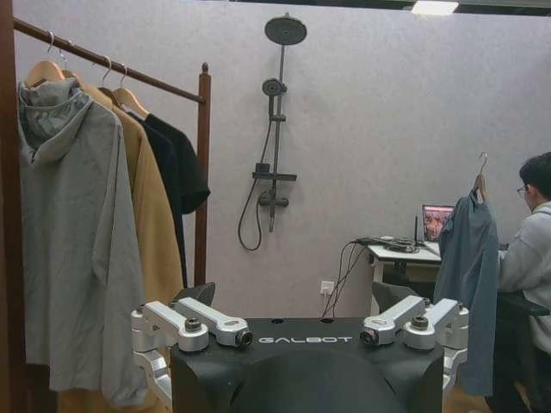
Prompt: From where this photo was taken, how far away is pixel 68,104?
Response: Approximately 724 millimeters.

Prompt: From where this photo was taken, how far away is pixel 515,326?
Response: Approximately 1242 millimeters.

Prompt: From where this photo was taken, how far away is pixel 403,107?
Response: Approximately 2152 millimeters.

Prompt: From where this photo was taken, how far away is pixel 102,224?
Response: Approximately 708 millimeters.

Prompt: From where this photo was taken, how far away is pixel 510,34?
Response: Approximately 2090 millimeters.

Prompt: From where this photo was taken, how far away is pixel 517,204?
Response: Approximately 2193 millimeters.

